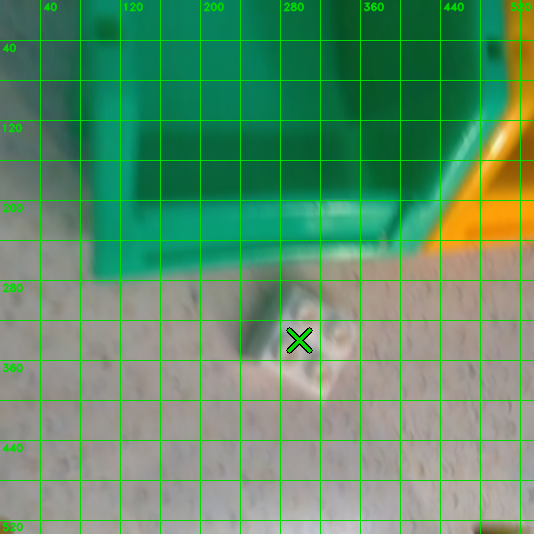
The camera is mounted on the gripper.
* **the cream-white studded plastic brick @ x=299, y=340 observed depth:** 9 inches
